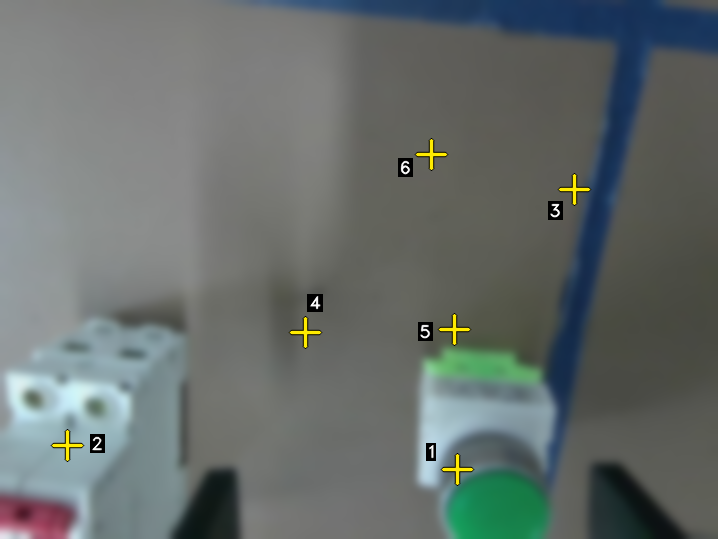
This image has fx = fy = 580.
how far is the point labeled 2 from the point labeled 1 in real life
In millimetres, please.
103 mm.
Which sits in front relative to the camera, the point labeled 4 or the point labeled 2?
The point labeled 2.
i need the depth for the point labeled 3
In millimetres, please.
172 mm.
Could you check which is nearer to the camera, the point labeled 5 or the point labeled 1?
The point labeled 1.
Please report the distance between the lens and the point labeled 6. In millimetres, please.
173 mm.
